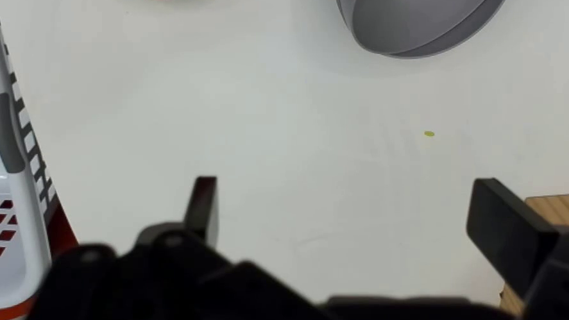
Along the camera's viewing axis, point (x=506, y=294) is 83 cm out.
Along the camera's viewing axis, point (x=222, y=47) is 57 cm out.
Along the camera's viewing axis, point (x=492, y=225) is 15 cm out.
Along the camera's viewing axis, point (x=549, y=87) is 62 cm out.
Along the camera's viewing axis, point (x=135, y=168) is 67 cm out.
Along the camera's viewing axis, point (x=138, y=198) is 70 cm out.
